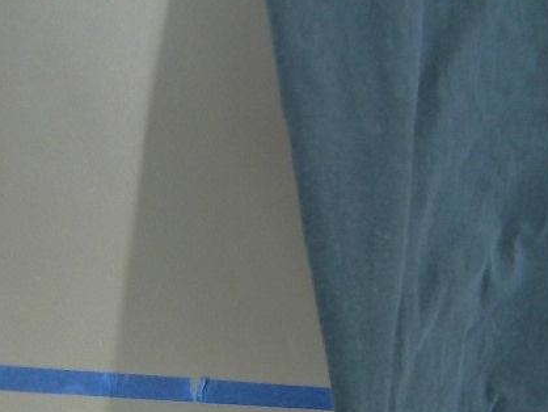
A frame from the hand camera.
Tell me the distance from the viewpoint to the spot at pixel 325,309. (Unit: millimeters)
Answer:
203
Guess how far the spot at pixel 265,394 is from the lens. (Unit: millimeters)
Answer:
261
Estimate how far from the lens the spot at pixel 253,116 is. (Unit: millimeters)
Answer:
268
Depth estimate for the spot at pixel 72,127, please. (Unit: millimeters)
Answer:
259
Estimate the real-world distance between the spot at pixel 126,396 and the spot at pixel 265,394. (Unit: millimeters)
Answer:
57
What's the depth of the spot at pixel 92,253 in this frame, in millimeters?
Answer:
256
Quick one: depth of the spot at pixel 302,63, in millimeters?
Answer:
224
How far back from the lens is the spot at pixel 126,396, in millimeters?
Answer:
253
